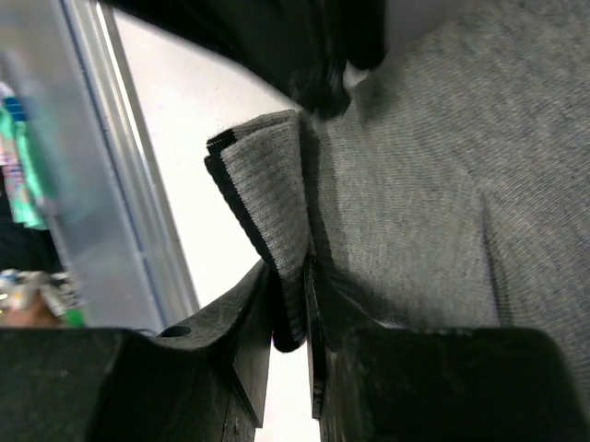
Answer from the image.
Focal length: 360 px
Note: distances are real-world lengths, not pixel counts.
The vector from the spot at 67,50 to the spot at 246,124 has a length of 30 cm.
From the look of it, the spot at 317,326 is 8 cm from the camera.
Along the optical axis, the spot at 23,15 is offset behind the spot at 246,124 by 27 cm.
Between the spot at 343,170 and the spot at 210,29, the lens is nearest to the spot at 210,29.
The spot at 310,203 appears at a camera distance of 14 cm.
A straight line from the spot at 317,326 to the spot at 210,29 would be 7 cm long.
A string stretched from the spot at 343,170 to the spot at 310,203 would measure 2 cm.
